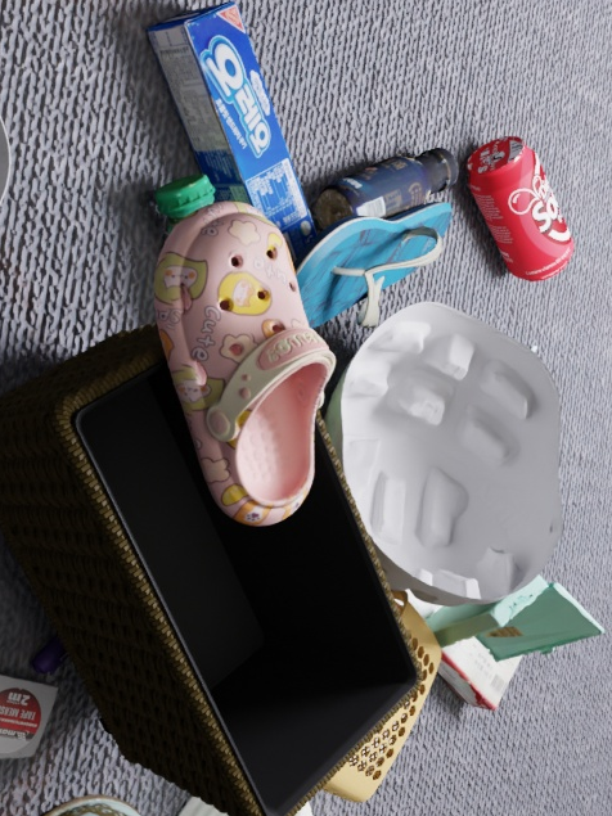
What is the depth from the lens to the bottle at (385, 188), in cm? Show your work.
Opposite edges: (313, 213), (458, 165)
True size across the line of sight ≈ 14.0 cm
Size in the image = √((458 - 313)² + (213 - 165)²) = 153 px
Focal length ≈ 1180 px
Depth = focal length × true size / size in the image = 1180 × 14.0 / 153 = 108.0 cm
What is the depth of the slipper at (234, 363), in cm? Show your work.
Opposite edges: (200, 208), (296, 510)
True size across the line of sight ≈ 18.8 cm
Size in the image = √((296 - 200)² + (510 - 208)²) = 317 px
Depth = focal length × true size / size in the image = 1180 × 18.8 / 317 = 70.0 cm
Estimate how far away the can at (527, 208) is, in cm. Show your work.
Opposite edges: (488, 142), (553, 276)
True size across the line of sight ≈ 15.5 cm
Size in the image = √((553 - 488)² + (276 - 142)²) = 149 px
Depth = focal length × true size / size in the image = 1180 × 15.5 / 149 = 122.8 cm
